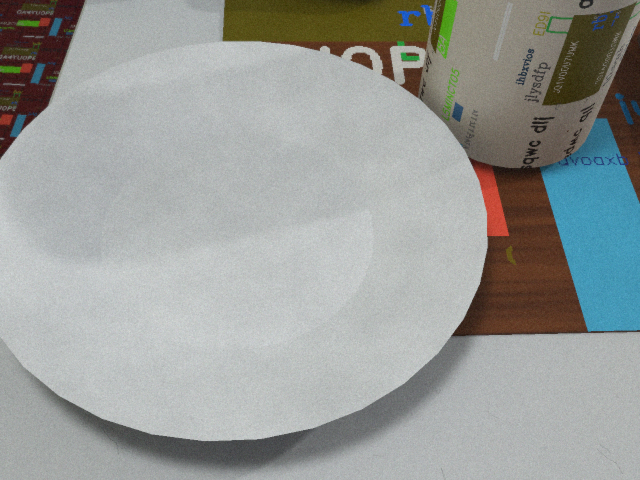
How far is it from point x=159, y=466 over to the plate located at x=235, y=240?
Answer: Around 3.3in, point to point.
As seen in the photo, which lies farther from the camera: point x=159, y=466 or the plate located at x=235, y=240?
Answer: The plate located at x=235, y=240, by depth.
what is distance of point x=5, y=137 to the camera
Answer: Approximately 63.0in.
